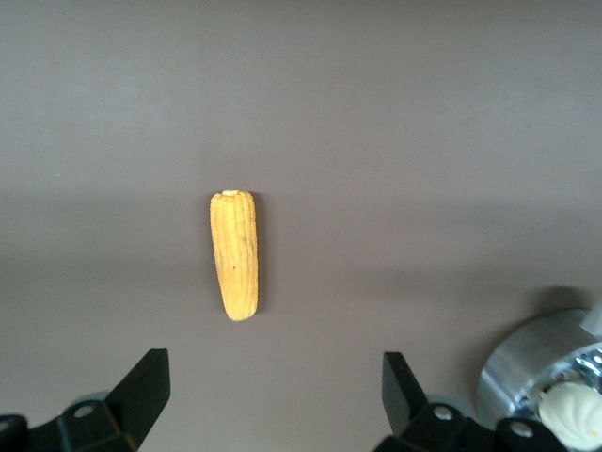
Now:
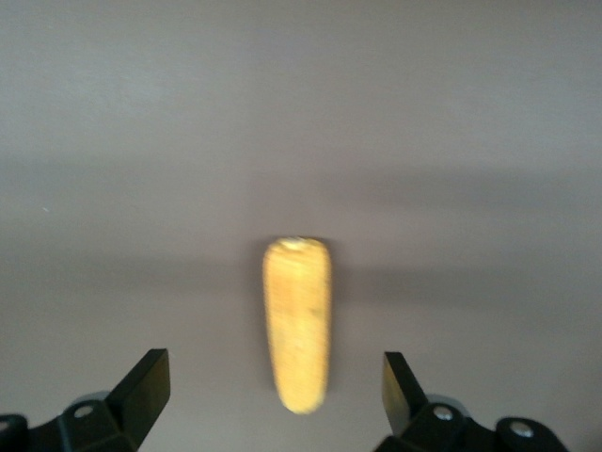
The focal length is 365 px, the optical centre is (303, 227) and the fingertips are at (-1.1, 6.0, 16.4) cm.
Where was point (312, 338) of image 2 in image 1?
[243, 260]
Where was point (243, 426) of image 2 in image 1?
[202, 339]
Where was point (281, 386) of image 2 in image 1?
[224, 298]
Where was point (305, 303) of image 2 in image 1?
[236, 233]
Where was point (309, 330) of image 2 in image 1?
[241, 254]
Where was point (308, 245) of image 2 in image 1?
[239, 192]
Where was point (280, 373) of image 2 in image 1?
[223, 288]
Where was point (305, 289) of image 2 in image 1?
[236, 223]
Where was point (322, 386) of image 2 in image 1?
[252, 298]
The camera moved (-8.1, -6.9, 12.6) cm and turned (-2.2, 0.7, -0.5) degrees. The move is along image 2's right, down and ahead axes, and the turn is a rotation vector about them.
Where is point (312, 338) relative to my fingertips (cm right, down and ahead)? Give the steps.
Same point in image 1: (243, 260)
Lens distortion: small
With the camera's turn undone = (243, 260) rotated by (2.2, -0.7, 0.5) degrees = (238, 245)
Parallax in y = 245 - 338 = -93 px
Pixels from centre = 245 - 227 = 18 px
Depth = (focal length × move down - pixels from centre × move ahead) / parallax = (365 × (-6.9) - 18 × 12.6) / (-93) = (-2518.5 - 226.8) / (-93) = -2745.3 / (-93) = 29.5 cm
Right of the camera = (x - centre x) × depth / focal length = (312 - 303) × 29.5 / 365 = 0.7 cm
Down from the camera = (y - centre y) × depth / focal length = (338 - 227) × 29.5 / 365 = 9.0 cm
From the fingertips = (right, down, depth) - fingertips = (0.7, 9.0, 29.5) - (-1.1, 6.0, 16.4) = (1.8, 3.0, 13.1) cm
If I closed now, would that point be between the fingertips? no
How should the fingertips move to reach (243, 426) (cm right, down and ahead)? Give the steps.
Same point in image 1: (202, 339)
Lens distortion: small
With the camera's turn undone = (202, 339) rotated by (2.2, -0.7, 0.5) degrees = (197, 323)
Parallax in y = 323 - 426 = -103 px
Pixels from centre = 323 - 227 = 96 px
Depth = (focal length × move down - pixels from centre × move ahead) / parallax = (365 × (-6.9) - 96 × 12.6) / (-103) = (-2518.5 - 1209.6) / (-103) = -3728.1 / (-103) = 36.2 cm
Right of the camera ≈ -6.0 cm
Down from the camera ≈ 19.9 cm
From the fingertips = (right, down, depth) - fingertips = (-6.0, 19.9, 36.2) - (-1.1, 6.0, 16.4) = (-4.9, 13.9, 19.8) cm
If I closed now, would that point be between the fingertips? no
